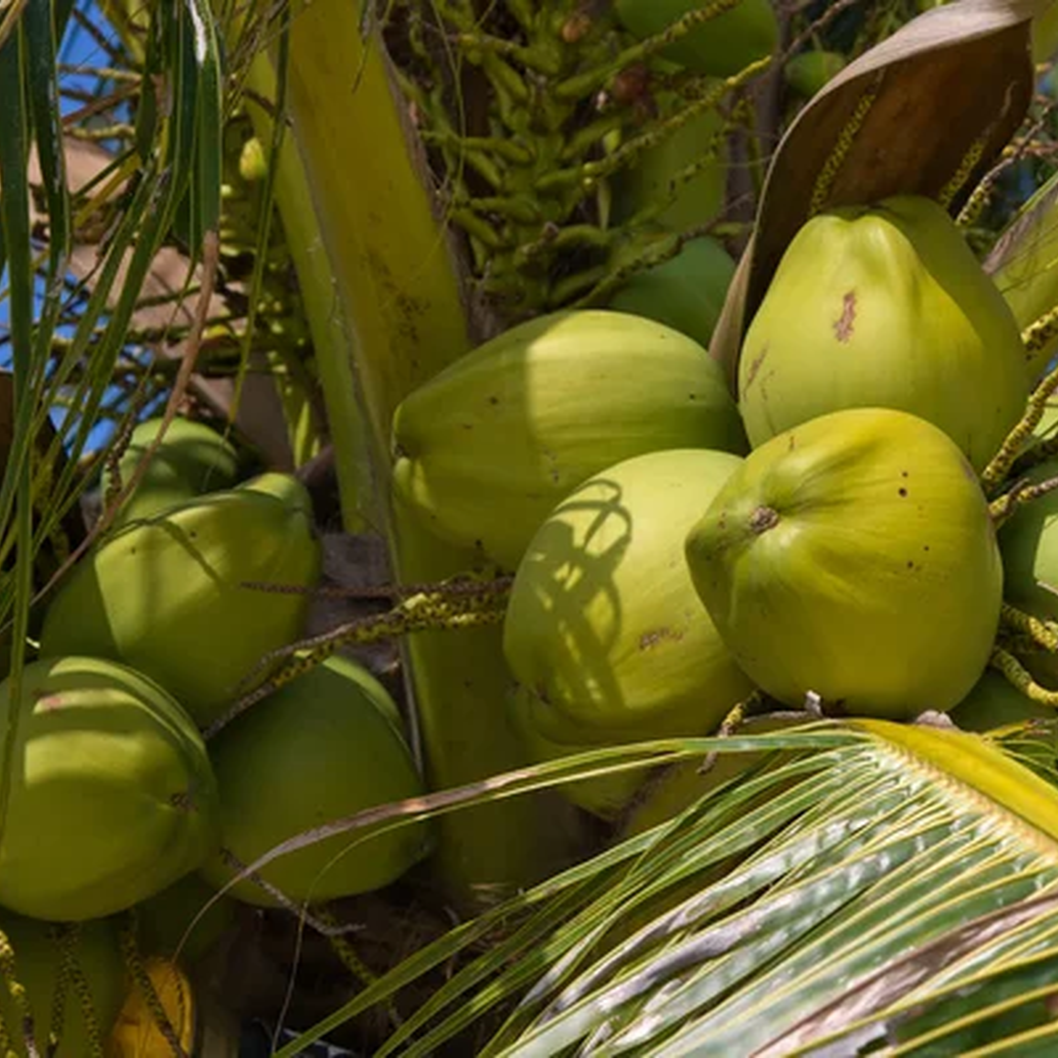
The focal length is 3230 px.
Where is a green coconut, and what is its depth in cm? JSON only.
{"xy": [620, 620], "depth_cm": 204.5}
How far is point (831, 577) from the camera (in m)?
1.927
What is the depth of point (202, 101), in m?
1.798
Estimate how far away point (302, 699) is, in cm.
226.3
